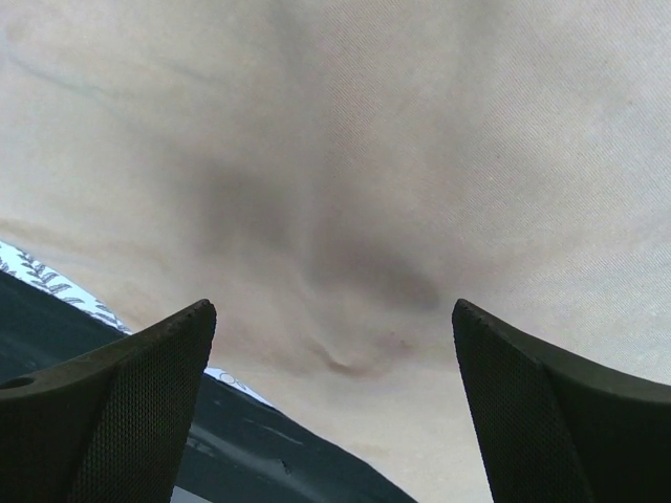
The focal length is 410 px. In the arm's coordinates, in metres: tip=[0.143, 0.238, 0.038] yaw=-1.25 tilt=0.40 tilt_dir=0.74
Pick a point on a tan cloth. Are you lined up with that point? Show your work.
Tan cloth: at (333, 168)
Going straight down, the gripper lands at: (343, 272)
Error right in the image ≈ -0.004 m
Error up in the image ≈ 0.045 m
Image right, in the arm's axes = (cos(yaw), sin(yaw)) = (cos(-1.25), sin(-1.25)) = (0.315, -0.949)
Image up, in the arm's axes = (-sin(yaw), cos(yaw)) = (0.949, 0.315)
Move = error right · image right + error up · image up = -0.004 · (0.315, -0.949) + 0.045 · (0.949, 0.315) = (0.041, 0.018) m
New position = tip + move = (0.143, 0.238) + (0.041, 0.018) = (0.184, 0.256) m
Length of the move = √(0.041² + 0.018²) = 0.045 m
Lined up (within 0.02 m)? 0.045 ≥ 0.02, so no
